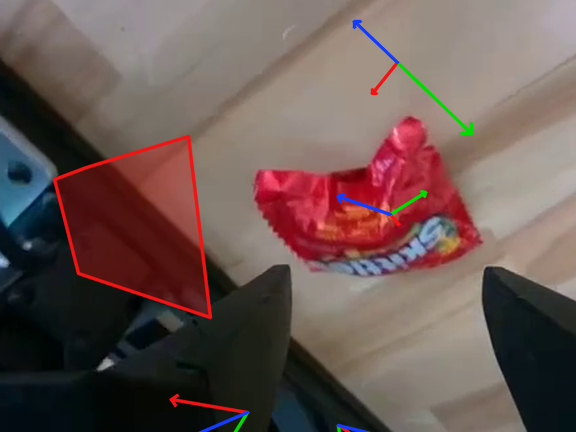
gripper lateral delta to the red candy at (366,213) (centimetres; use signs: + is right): -0.4
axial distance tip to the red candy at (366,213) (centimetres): 4.7
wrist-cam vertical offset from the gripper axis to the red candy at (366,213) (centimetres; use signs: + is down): -0.2
